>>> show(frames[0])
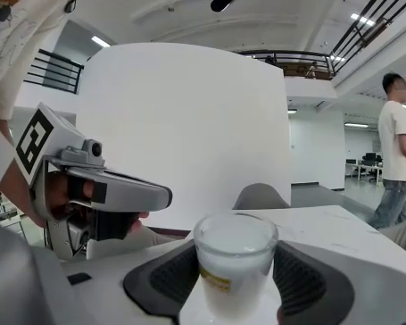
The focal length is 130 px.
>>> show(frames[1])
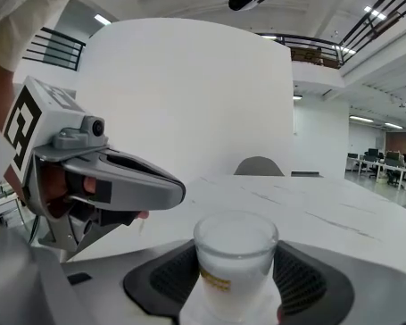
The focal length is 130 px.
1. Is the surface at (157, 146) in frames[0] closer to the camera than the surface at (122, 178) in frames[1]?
No.
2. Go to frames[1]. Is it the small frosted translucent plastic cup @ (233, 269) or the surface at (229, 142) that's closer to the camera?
small frosted translucent plastic cup @ (233, 269)
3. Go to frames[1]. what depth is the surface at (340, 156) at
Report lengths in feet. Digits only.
9.7
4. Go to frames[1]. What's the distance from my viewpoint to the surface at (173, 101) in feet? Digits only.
5.2
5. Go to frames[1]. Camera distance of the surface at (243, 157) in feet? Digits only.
4.5
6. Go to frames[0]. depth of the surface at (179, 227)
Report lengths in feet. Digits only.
5.5
